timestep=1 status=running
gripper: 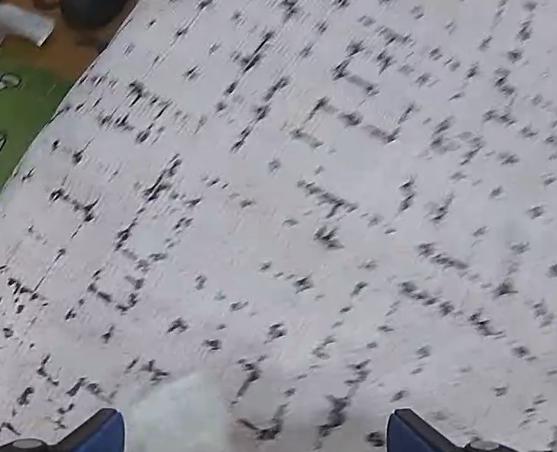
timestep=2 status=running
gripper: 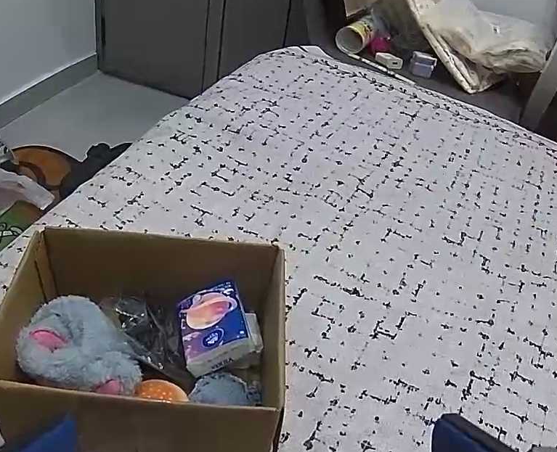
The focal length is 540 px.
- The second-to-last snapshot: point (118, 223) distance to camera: 22.4 centimetres
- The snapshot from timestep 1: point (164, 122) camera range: 24.0 centimetres
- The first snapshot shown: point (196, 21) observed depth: 26.3 centimetres
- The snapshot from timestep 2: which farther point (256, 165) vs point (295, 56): point (295, 56)
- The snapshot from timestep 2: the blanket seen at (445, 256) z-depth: 55.1 centimetres
